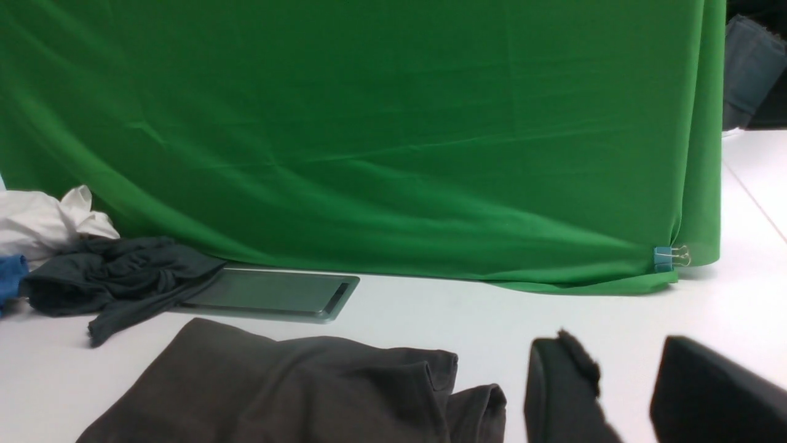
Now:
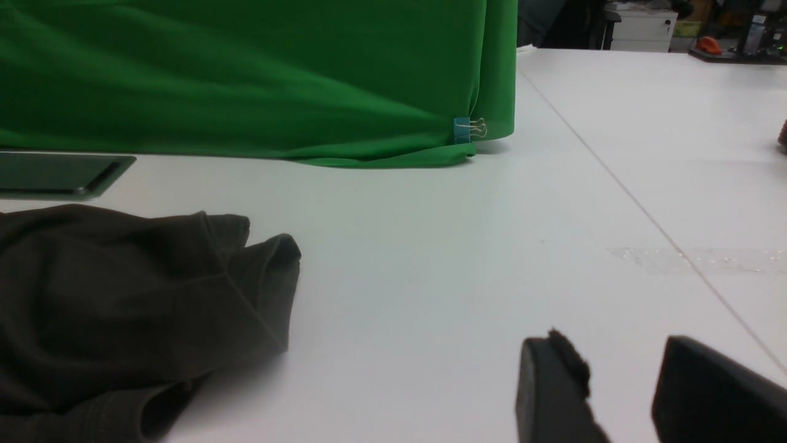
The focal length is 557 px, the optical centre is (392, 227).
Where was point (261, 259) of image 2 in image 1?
[474, 412]
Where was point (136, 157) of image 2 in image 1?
[359, 278]
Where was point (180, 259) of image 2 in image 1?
[407, 404]
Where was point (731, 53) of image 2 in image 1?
out of view
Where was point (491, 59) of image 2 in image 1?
[694, 193]
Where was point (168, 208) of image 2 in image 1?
[389, 335]
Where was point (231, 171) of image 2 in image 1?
[438, 296]
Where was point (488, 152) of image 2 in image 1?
[692, 278]
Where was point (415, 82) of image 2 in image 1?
[612, 215]
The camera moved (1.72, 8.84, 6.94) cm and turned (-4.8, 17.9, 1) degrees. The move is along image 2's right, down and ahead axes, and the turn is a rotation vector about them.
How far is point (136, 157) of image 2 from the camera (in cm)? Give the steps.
Same point in image 1: (359, 278)
Lens distortion: small
Corrected for the turn = (359, 278) rotated by (4.8, -17.9, -1) degrees = (176, 235)
Parallax in y = 235 - 157 = 78 px
Pixels from centre = 235 - 227 = 8 px
Depth = (focal length * move down - pixels from centre * move ahead) / parallax = (557 * 8.84 - 8 * 6.94) / 78 = (4923.88 - 55.52) / 78 = 4868.36 / 78 = 62.4 cm
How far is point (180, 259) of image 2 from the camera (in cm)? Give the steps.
Same point in image 1: (407, 404)
Lens distortion: small
Corrected for the turn = (407, 404) rotated by (4.8, -17.9, -1) degrees = (233, 361)
Parallax in y = 361 - 259 = 102 px
Pixels from centre = 361 - 227 = 134 px
Depth = (focal length * move down - pixels from centre * move ahead) / parallax = (557 * 8.84 - 134 * 6.94) / 102 = (4923.88 - 929.96) / 102 = 3993.92 / 102 = 39.2 cm
